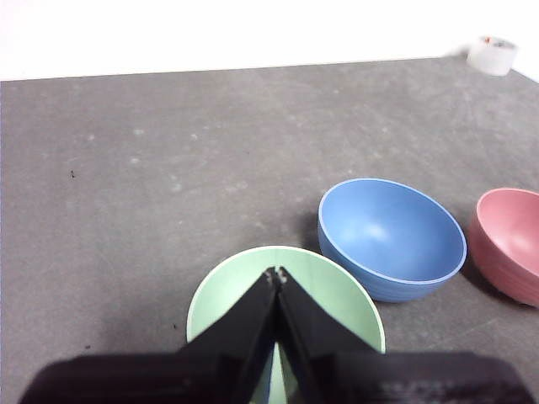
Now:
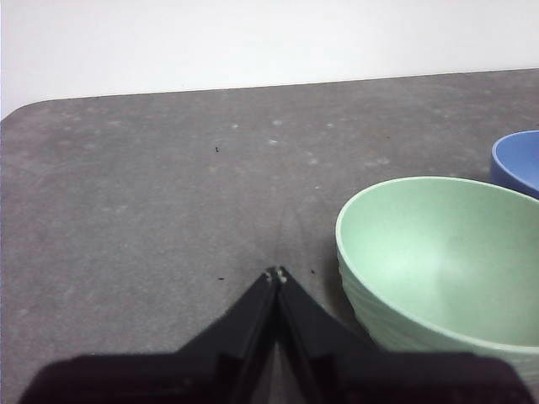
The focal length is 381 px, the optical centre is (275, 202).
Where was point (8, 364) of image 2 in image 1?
out of view
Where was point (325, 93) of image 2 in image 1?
[189, 87]
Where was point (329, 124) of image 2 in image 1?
[194, 135]
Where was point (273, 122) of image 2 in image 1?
[134, 131]
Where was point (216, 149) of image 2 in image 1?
[72, 173]
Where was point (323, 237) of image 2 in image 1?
[187, 285]
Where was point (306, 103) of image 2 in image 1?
[169, 103]
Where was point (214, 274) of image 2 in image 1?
[80, 343]
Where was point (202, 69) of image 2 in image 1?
[46, 56]
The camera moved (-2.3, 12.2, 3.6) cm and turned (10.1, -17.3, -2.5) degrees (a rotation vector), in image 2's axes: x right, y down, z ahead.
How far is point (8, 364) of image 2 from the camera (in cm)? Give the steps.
Match in image 1: out of view, so can't triangulate
Depth ≈ 25.0 cm
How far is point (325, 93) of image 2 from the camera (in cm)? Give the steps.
Match in image 1: (189, 87)
Lens distortion: small
Corrected for the turn = (189, 87) rotated by (-10.1, 17.3, 2.5) degrees = (310, 158)
Parallax in y = 158 - 93 = 65 px
Pixels from centre = 158 - 202 = -44 px
Depth = (focal length × move down - pixels from centre × move ahead) / parallax = (381 × 12.2 - (-44) × 3.6) / 65 = (4648.2 - (-158.4)) / 65 = 4806.6 / 65 = 73.9 cm
